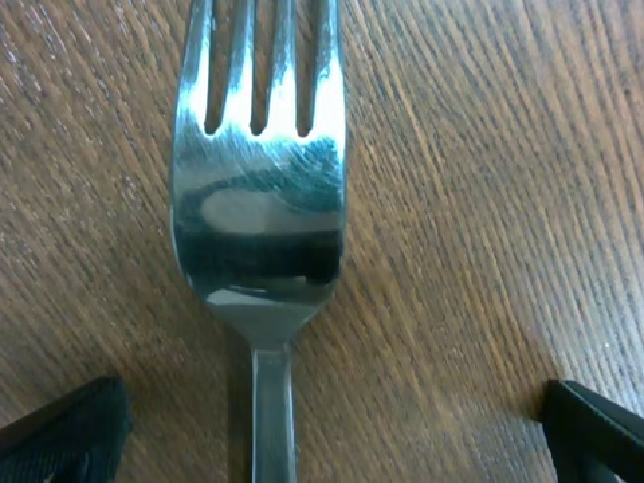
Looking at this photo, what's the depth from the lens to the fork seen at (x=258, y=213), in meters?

0.073 meters

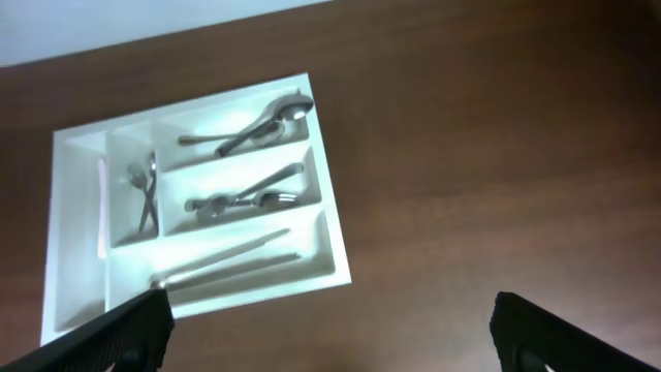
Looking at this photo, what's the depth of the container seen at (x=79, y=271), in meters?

0.515 meters

